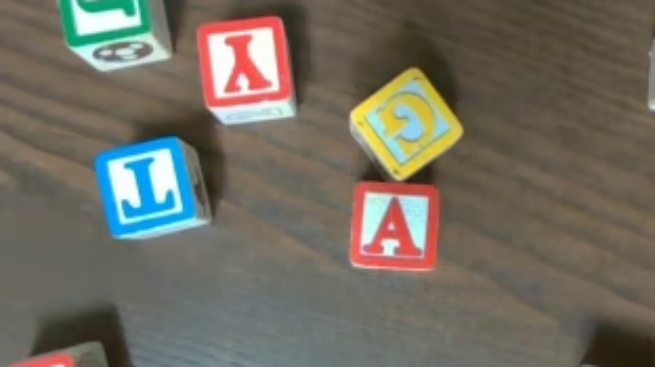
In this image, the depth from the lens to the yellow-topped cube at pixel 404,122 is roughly 24.1cm.
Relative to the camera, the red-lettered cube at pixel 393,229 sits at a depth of 24.0cm.
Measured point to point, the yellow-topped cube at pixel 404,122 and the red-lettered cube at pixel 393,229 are 3.8cm apart.
